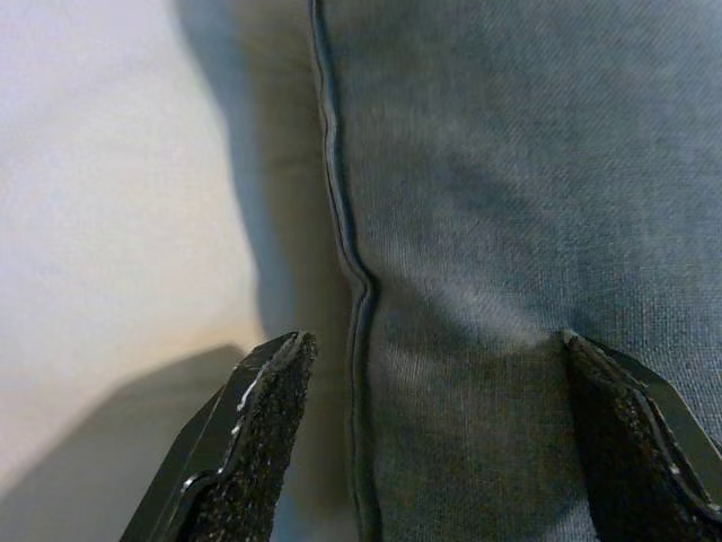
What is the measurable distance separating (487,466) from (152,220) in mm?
119

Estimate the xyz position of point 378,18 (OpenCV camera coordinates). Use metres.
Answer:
(0.003, -0.071, 0.130)

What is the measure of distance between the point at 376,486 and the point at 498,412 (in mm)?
39

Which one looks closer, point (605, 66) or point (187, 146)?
point (605, 66)

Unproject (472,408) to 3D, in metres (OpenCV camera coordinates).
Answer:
(0.025, 0.033, 0.110)

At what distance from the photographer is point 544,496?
3.92 inches

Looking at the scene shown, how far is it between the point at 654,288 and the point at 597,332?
0.022 meters

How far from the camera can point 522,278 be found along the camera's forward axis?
0.114 m

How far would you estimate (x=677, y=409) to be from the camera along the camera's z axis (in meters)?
0.079

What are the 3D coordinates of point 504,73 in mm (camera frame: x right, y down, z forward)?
(34, -49, 116)

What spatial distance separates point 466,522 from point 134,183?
0.134m

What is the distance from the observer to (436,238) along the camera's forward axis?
0.119 metres

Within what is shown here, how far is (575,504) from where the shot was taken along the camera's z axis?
98 mm

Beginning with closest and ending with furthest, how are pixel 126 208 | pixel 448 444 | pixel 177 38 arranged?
1. pixel 448 444
2. pixel 126 208
3. pixel 177 38

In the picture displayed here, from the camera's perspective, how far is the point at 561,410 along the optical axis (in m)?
0.104

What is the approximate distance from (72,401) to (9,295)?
0.031 metres

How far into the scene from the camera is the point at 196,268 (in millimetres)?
147

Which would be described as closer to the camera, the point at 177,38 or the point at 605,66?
the point at 605,66

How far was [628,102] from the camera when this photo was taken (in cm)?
11.6

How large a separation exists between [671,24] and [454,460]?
11.9 centimetres

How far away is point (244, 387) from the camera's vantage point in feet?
0.275

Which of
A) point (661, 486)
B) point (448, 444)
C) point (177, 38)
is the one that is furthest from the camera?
point (177, 38)

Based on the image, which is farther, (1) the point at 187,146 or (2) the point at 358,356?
(1) the point at 187,146
